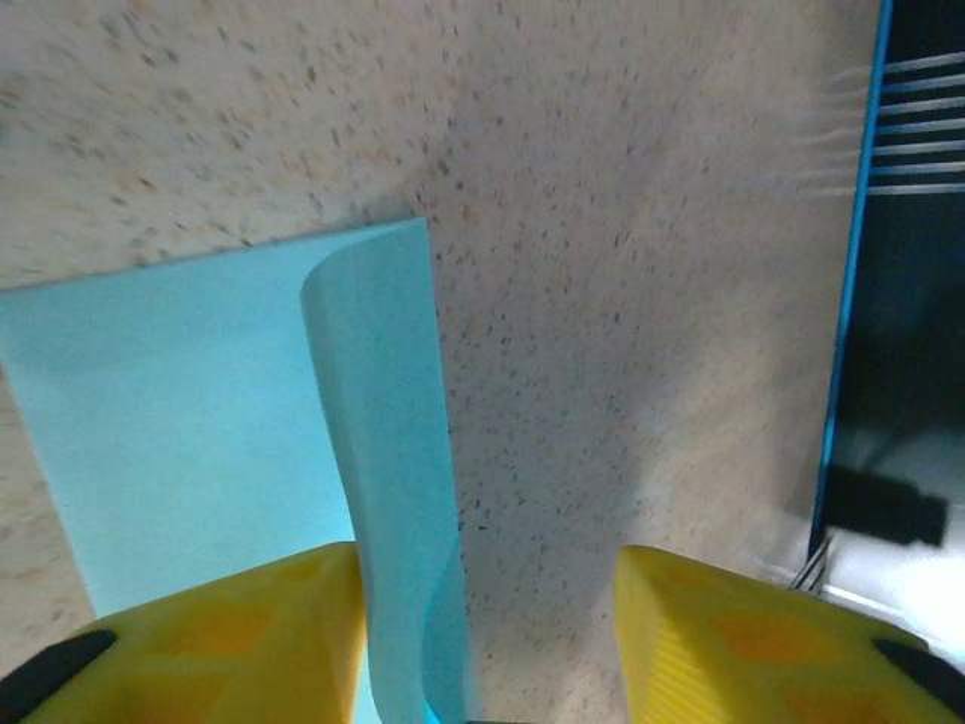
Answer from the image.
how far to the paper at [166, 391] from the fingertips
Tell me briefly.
The paper at [166, 391] is located 0.078 m from the end effector's fingertips.
